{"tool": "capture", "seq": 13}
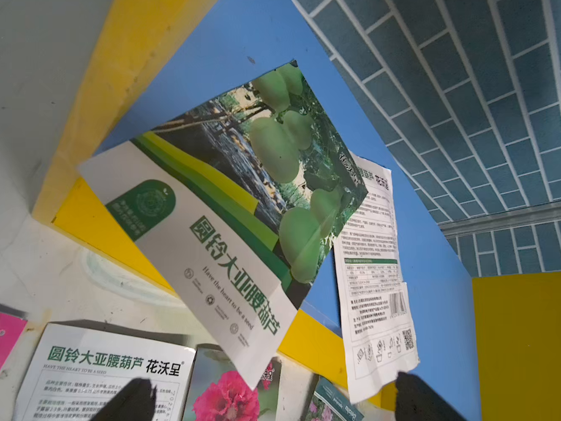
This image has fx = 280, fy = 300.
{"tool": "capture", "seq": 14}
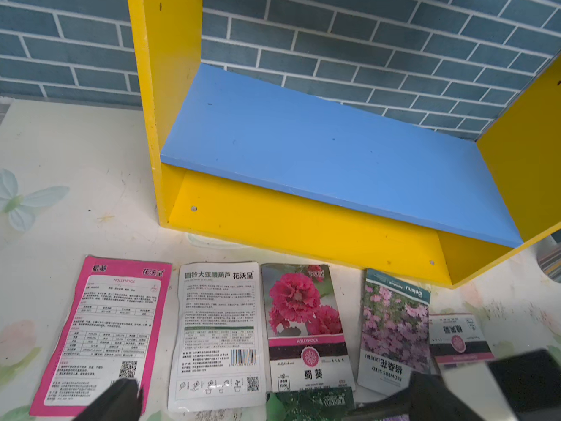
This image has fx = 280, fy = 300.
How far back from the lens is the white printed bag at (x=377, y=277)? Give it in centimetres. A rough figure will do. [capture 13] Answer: Approximately 23 cm.
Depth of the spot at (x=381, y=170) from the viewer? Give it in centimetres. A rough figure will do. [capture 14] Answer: Estimated at 40 cm.
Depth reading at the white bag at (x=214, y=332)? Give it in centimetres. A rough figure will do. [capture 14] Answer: The camera is 36 cm from the white bag at (x=214, y=332).
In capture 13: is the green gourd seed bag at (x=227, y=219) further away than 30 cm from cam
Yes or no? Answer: No
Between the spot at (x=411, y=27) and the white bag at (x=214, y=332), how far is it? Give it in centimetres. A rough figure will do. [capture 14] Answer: I'd say 63 cm.
